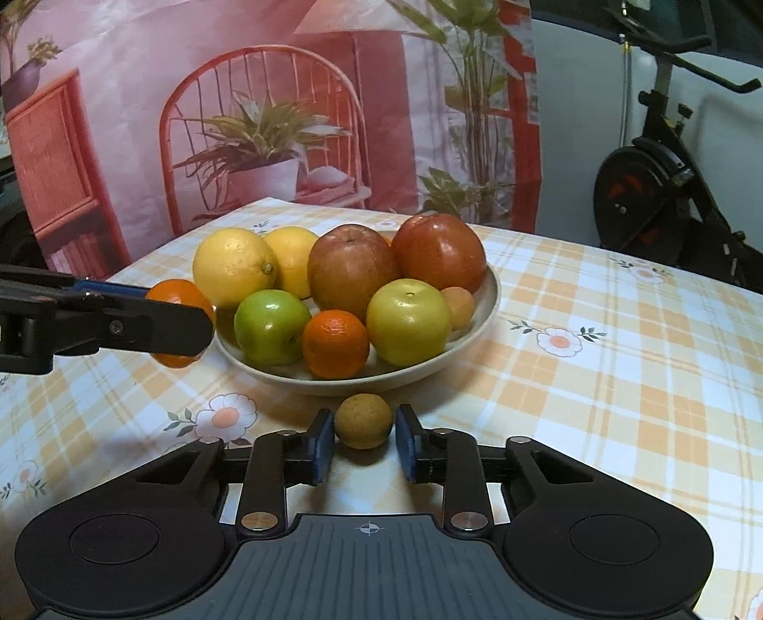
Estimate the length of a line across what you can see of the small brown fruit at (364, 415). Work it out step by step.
Real size ≈ 2.5 cm
Endpoints: (364, 393), (364, 450)
Apparent size = 450 - 393 = 57 px
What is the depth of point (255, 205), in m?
0.59
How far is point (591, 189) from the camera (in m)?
1.14
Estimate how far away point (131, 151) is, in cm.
50.2
